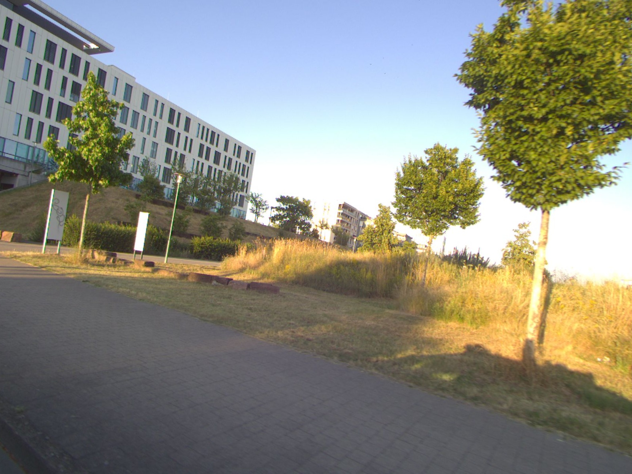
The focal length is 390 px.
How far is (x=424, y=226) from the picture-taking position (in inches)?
578

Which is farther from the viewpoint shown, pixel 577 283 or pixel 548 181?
pixel 577 283

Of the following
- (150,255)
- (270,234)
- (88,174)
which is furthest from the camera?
(270,234)

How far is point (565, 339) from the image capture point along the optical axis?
24.8 ft

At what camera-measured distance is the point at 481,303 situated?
907 cm

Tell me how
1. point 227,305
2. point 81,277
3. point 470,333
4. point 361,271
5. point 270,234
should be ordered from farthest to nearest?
point 270,234
point 361,271
point 81,277
point 227,305
point 470,333

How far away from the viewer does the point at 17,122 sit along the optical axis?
49487 millimetres

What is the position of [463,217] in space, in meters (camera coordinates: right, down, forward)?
(5.25, -0.67, 14.00)

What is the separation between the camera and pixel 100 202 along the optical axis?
109ft

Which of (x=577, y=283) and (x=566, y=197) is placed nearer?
(x=566, y=197)

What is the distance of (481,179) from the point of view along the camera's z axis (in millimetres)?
13521

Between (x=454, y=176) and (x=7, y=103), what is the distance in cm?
5681

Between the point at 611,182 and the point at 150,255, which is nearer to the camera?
the point at 611,182

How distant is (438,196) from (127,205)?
25.4 m

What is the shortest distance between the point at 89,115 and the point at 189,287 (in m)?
6.56

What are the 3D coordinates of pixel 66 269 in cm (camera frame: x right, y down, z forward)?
(-659, 84, 1021)

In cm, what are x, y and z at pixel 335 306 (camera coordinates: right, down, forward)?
(57, 193, 1113)

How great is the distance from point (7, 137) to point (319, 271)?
169ft

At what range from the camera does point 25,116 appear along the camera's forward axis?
5007cm

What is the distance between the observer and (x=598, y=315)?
8.40 m

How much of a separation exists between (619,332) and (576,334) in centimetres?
80

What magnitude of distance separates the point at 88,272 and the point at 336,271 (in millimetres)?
9828

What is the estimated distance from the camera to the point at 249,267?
54.9ft
